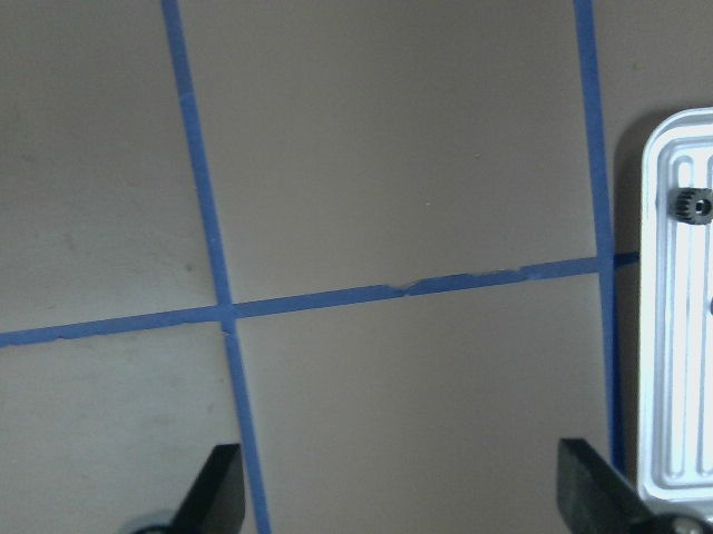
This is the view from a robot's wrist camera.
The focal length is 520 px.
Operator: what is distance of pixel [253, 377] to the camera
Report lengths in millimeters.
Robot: 344
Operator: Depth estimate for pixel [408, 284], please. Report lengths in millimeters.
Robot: 329
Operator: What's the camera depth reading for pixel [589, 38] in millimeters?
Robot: 300
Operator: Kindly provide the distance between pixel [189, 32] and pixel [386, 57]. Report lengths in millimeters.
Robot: 118
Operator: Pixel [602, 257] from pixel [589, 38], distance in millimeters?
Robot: 130
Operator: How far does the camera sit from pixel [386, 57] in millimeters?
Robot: 307
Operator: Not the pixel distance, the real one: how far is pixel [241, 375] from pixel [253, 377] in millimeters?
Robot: 8
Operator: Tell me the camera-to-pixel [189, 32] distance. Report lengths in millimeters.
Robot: 309
